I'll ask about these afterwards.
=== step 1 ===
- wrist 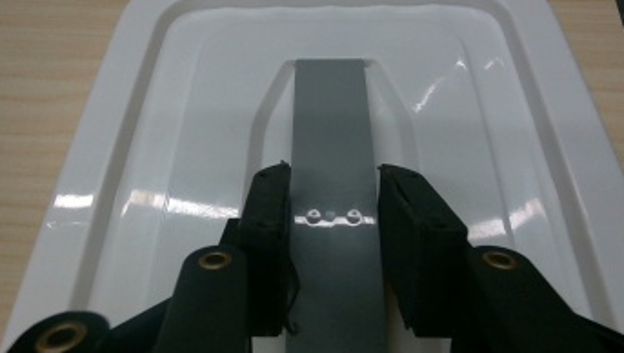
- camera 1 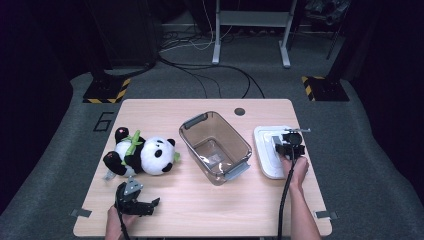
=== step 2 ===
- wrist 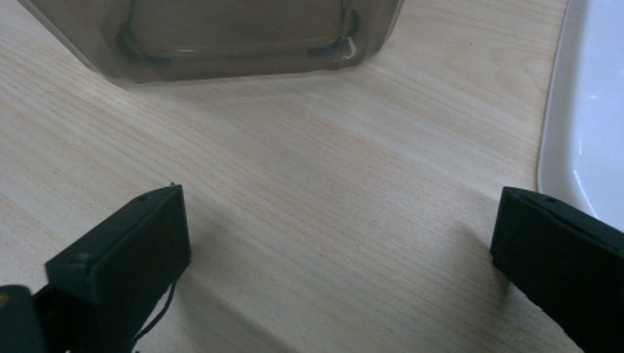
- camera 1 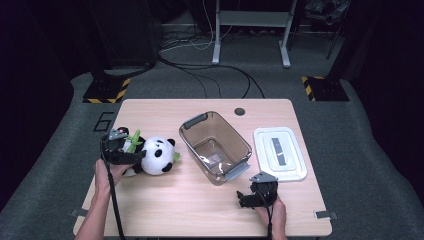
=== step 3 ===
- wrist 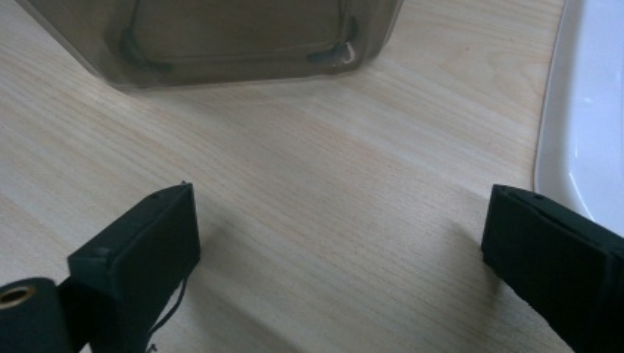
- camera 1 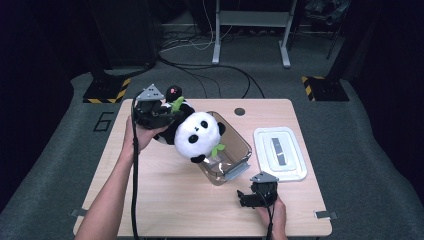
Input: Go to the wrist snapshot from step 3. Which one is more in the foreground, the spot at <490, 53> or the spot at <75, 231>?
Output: the spot at <75, 231>
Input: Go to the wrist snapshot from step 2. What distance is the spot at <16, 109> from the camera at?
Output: 12.3 cm
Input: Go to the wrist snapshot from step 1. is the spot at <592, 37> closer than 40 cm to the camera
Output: yes
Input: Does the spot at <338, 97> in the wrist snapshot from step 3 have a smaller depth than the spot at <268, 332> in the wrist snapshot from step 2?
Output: no
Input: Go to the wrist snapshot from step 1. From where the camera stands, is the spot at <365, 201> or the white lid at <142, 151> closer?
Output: the spot at <365, 201>
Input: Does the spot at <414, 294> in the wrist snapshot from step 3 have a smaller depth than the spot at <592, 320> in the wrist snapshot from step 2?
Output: no
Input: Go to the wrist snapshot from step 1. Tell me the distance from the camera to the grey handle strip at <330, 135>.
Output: 12.9 cm
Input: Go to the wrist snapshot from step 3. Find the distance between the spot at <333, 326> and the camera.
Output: 9.1 cm
